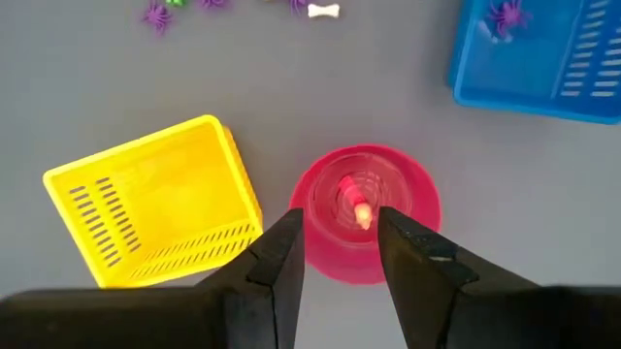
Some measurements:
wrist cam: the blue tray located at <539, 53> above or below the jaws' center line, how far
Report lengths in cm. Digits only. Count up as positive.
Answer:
+5.7
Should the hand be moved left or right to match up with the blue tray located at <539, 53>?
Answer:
right
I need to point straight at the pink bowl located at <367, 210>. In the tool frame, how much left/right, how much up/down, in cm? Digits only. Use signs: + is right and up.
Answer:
[+4.0, -7.2]
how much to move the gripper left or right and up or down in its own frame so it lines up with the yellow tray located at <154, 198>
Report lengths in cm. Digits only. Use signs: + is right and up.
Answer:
[-15.8, -7.2]
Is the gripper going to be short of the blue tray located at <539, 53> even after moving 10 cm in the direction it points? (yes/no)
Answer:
Yes
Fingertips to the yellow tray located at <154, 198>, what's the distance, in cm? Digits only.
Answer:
24.7
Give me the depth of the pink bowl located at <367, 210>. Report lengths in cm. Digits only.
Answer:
27.6
